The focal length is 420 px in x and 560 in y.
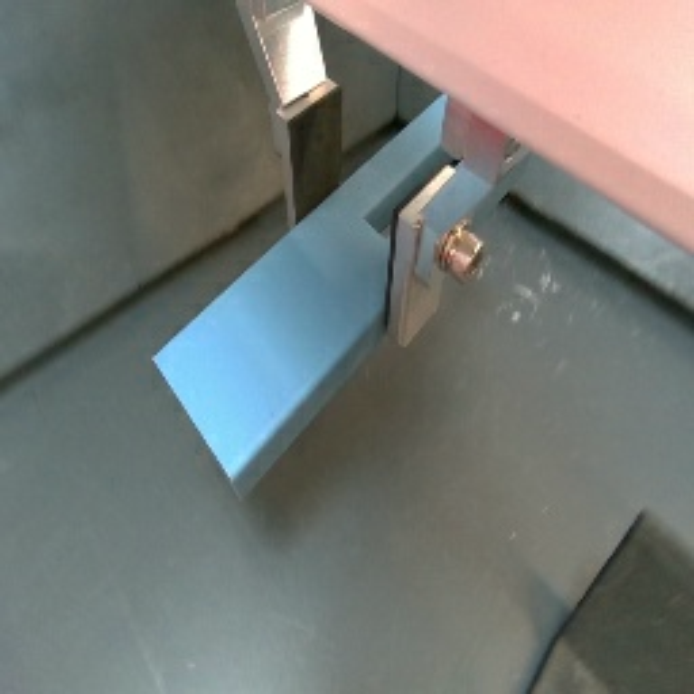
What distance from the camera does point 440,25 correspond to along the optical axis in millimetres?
67

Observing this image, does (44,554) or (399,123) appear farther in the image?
(399,123)

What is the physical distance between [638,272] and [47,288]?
11.42 inches

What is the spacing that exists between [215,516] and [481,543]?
102 millimetres

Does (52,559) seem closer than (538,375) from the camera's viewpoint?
Yes

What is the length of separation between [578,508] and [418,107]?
0.21m

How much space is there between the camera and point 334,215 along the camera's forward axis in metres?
0.15

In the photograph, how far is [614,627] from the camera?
12.9 centimetres

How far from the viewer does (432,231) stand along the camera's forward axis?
4.14 inches

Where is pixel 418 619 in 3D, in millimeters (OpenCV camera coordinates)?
(28, 71, 146)

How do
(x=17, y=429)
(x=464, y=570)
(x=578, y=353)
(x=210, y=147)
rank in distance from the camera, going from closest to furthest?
(x=464, y=570) < (x=17, y=429) < (x=578, y=353) < (x=210, y=147)

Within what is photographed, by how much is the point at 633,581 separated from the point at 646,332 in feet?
0.41

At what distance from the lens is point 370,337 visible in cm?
13.2

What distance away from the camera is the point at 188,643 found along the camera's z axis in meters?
0.14

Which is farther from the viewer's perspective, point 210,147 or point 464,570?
point 210,147

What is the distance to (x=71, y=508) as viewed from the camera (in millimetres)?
164

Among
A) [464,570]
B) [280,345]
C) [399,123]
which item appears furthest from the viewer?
[399,123]

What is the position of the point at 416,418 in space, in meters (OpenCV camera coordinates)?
(0.034, 0.024, 0.185)

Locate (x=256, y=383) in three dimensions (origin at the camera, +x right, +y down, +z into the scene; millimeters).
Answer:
(-24, 8, 121)

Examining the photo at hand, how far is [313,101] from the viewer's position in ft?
0.42

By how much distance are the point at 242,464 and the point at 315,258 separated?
56 millimetres

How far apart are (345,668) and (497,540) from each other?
0.07m

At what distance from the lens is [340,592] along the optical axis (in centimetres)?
15.0
